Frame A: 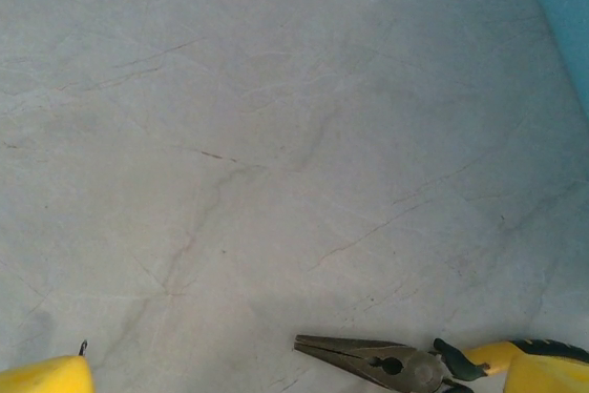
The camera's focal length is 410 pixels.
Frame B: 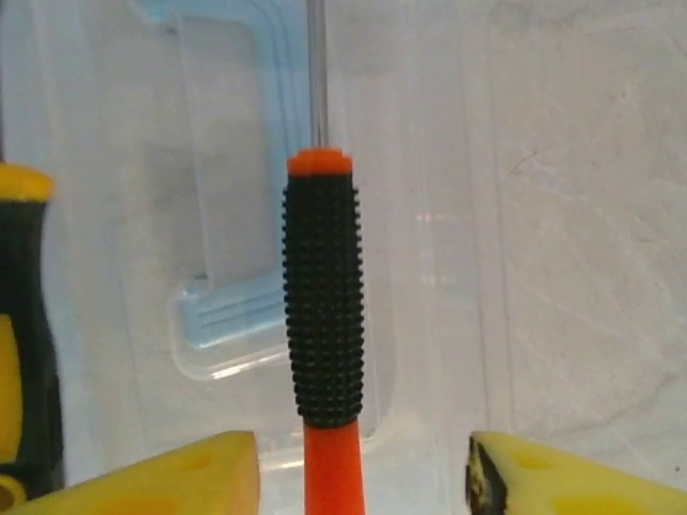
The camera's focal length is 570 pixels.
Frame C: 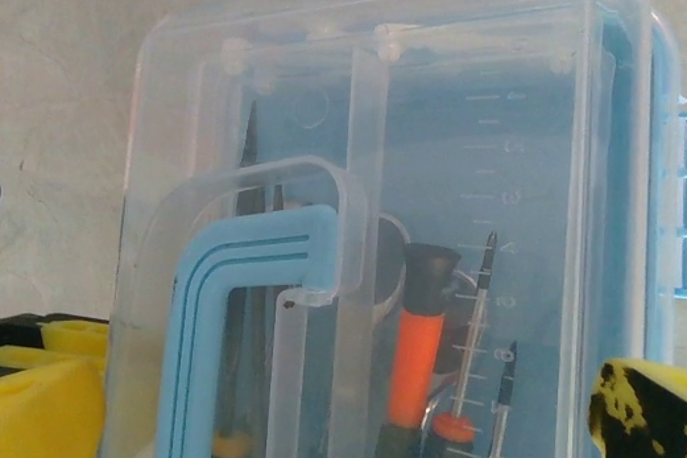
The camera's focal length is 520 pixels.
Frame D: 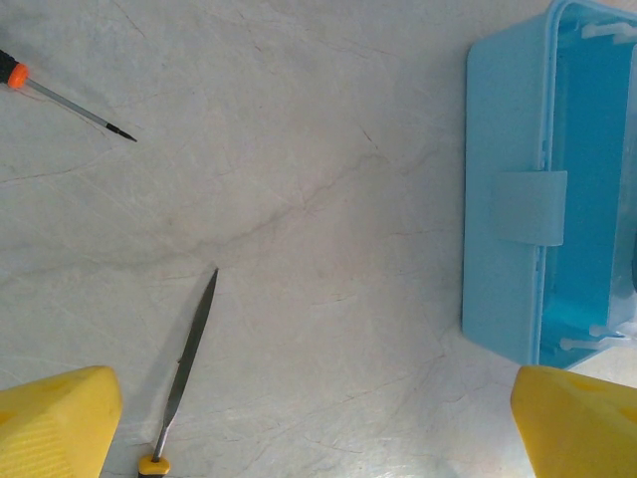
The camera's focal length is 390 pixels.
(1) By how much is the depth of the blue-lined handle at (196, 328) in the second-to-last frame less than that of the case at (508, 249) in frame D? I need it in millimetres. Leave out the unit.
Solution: 147
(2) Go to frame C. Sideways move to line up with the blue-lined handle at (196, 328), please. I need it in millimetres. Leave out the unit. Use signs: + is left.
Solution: 41
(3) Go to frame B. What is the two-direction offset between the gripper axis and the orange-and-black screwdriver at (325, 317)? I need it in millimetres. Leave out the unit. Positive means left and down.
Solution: 6, -20
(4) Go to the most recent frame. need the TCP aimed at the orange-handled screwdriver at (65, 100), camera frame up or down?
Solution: up
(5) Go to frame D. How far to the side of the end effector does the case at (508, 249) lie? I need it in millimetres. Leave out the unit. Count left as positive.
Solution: -144
